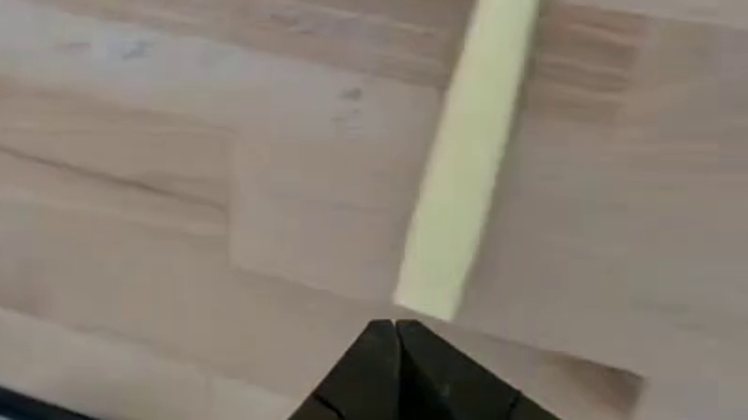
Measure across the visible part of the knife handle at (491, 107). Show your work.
True span ≈ 2.0 cm
Edges: (445, 95), (517, 115)
Span in the image = sqrt((517 - 445)^2 + (115 - 95)^2) = 75 px
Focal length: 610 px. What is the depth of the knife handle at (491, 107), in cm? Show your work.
Depth = focal length * true span / span in the image = 610 * 2.0 / 75 = 16.3 cm
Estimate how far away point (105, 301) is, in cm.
23.7
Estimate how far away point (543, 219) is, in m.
0.171
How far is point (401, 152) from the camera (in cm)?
17.5
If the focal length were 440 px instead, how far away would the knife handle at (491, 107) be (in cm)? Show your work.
Depth = focal length * true span / span in the image = 440 * 2.0 / 75 = 11.7 cm
